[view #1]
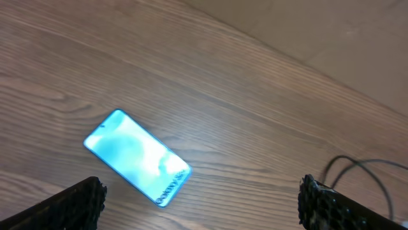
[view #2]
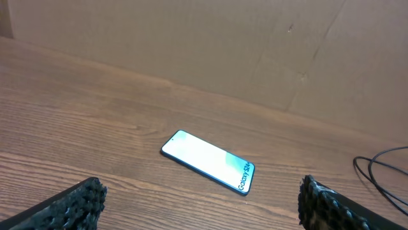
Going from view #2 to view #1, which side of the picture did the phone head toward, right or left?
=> left
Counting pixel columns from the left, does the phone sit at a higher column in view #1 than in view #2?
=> no
